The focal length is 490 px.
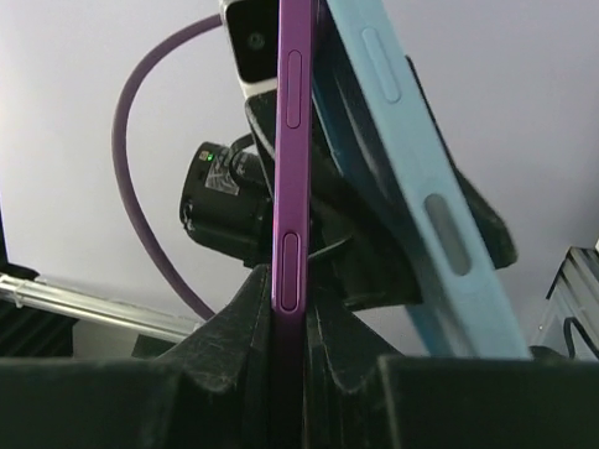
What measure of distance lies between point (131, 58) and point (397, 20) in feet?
1.19

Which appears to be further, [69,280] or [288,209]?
[69,280]

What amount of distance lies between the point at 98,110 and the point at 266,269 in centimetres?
66.8

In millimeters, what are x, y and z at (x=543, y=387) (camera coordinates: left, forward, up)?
(-17, 33, -11)

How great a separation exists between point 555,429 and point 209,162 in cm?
28.5

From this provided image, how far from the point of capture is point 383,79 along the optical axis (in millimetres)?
110

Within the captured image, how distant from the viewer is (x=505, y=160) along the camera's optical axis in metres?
0.66

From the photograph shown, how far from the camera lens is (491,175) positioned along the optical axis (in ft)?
2.19

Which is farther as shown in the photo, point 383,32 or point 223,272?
point 223,272

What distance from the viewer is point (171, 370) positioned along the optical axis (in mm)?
36

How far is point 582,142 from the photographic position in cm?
62.6

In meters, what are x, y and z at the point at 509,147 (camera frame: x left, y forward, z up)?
(-0.280, 0.646, 0.102)

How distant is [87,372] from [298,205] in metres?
0.08

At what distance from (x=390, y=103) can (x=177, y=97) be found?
621 mm

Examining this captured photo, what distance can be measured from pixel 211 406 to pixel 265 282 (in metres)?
0.08

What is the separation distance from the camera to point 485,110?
0.63m

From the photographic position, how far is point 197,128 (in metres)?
0.69

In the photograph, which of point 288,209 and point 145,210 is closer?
point 288,209

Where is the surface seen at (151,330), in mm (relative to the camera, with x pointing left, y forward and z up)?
(254, 840, -183)

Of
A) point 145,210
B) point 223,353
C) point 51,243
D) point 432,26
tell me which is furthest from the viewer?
point 51,243

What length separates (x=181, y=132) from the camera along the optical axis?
0.70 m

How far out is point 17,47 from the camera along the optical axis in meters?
0.69

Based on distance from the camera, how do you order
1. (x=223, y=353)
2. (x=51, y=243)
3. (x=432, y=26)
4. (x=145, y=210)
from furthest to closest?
(x=51, y=243) → (x=145, y=210) → (x=432, y=26) → (x=223, y=353)
